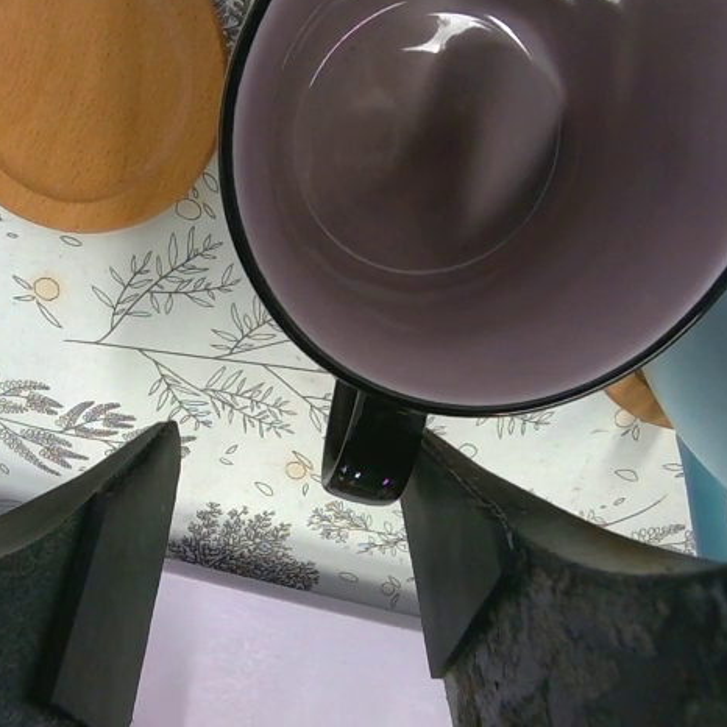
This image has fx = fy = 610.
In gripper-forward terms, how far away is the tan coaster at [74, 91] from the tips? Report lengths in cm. 9.0 cm
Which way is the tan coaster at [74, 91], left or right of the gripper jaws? left
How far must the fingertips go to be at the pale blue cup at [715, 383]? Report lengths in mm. 101 mm
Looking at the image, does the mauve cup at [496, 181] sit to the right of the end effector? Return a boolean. true
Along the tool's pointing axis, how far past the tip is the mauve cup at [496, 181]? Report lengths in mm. 66 mm
